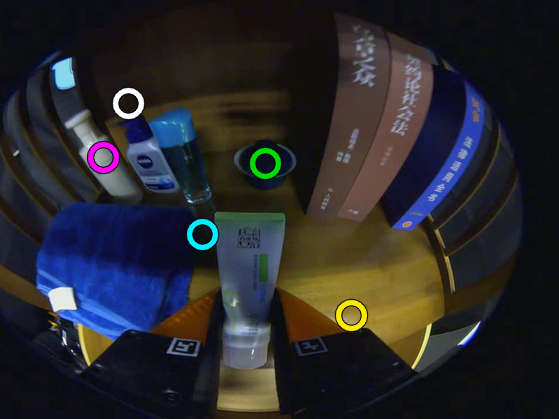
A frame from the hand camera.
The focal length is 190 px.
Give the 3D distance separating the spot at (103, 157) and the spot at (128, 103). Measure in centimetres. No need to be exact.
13 centimeters
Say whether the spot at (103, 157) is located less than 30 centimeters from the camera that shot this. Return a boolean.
true
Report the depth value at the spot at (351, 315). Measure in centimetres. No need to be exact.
15 centimeters
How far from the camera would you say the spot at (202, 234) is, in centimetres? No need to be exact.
20 centimeters
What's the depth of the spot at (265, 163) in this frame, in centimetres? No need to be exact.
21 centimeters
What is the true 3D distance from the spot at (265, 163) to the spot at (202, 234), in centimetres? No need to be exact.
12 centimeters
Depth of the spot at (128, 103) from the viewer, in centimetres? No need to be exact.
18 centimeters
